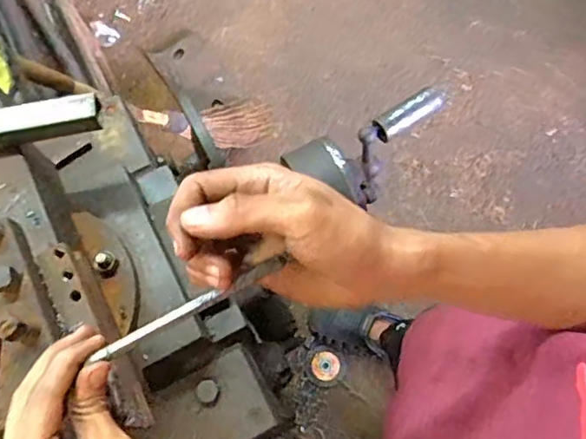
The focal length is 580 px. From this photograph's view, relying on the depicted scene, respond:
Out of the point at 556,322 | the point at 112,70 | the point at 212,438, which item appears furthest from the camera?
the point at 112,70

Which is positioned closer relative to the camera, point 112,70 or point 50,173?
point 50,173

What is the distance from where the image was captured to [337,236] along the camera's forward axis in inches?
11.69

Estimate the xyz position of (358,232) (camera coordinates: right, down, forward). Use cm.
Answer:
(3.5, 0.7, 30.5)

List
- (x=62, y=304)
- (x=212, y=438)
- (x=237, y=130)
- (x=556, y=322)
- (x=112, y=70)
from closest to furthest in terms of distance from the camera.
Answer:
(x=556, y=322)
(x=62, y=304)
(x=212, y=438)
(x=237, y=130)
(x=112, y=70)

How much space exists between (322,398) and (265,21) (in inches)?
43.27

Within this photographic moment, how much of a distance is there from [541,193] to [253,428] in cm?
122.5

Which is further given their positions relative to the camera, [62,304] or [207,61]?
[207,61]

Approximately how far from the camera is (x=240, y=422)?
586mm

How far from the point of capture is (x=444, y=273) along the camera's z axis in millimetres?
333

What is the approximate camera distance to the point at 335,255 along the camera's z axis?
11.83 inches

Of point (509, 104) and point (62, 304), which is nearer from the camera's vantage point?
point (62, 304)

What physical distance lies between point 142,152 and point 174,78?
1.121m

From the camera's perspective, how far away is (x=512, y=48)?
5.488ft

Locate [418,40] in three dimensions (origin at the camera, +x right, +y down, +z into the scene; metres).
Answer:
(0.380, -0.544, 1.751)

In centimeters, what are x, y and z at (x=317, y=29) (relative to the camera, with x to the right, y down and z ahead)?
(7.4, -57.4, 175.8)

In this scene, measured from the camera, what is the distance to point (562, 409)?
1.108 feet

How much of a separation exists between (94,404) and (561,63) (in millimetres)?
1684

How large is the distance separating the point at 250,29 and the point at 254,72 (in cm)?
15.9

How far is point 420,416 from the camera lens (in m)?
0.576

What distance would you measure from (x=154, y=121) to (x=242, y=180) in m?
1.038

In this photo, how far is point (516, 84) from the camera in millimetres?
1645

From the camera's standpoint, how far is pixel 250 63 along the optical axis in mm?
1665
